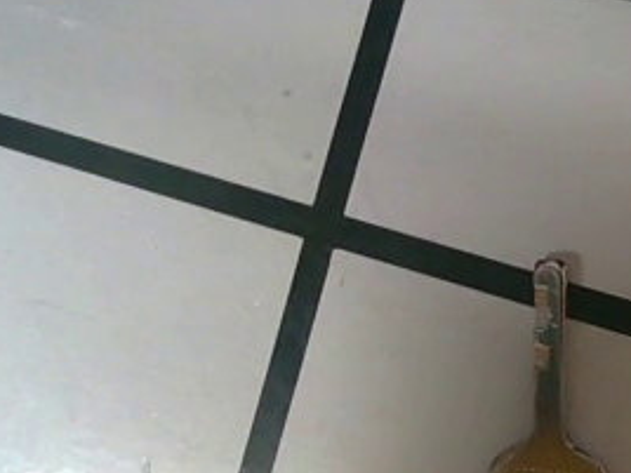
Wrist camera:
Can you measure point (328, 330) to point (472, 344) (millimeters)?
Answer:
around 17 mm
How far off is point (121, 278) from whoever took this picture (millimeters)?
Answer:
around 122 mm
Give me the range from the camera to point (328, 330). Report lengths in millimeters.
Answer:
around 113 mm
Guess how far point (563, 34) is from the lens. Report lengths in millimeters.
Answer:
around 104 mm
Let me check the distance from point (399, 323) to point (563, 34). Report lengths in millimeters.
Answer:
around 39 mm
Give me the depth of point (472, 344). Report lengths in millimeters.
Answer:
around 108 mm
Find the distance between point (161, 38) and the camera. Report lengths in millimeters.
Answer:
around 120 mm
